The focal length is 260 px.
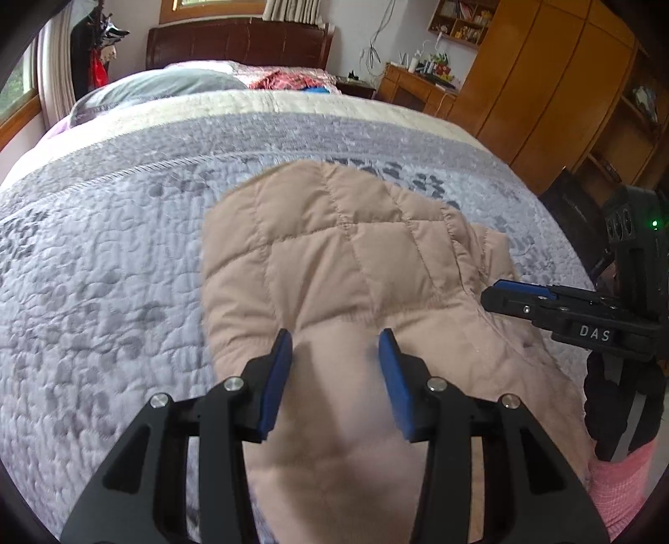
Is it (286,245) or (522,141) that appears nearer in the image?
(286,245)

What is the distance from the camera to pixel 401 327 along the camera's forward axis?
134mm

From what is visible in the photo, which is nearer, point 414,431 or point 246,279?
point 414,431

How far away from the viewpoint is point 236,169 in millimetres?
271

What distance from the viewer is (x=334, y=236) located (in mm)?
147

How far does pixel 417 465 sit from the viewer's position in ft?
0.293

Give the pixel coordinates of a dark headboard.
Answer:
[233, 46]

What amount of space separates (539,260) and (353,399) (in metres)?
0.416

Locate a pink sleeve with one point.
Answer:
[623, 481]

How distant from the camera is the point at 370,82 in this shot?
2.280 metres

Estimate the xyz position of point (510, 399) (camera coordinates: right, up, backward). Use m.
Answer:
(0.059, -0.042, -0.064)

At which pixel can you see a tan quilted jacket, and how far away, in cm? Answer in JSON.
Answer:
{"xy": [334, 251], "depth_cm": 14.3}

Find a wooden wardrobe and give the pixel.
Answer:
[543, 84]

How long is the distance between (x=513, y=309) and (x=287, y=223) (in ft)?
0.508

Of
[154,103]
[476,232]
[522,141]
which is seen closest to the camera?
[476,232]

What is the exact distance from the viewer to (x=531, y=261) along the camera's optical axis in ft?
1.053

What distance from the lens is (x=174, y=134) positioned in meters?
0.298

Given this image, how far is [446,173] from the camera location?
38.8 cm

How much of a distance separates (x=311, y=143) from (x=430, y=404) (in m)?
0.360

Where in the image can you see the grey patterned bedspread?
[105, 272]

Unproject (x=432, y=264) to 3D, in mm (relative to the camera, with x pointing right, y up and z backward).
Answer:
(63, 7, -156)

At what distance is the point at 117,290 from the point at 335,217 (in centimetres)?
18.8
